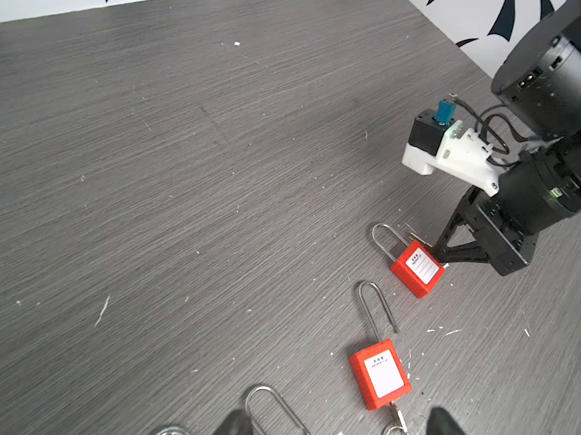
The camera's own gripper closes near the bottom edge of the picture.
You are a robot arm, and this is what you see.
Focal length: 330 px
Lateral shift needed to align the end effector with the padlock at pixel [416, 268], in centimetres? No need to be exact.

Probably 9 cm to the right.

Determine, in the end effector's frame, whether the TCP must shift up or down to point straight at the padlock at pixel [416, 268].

You'd move down.

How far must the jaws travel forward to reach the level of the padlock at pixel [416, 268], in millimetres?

Around 235 mm to go.

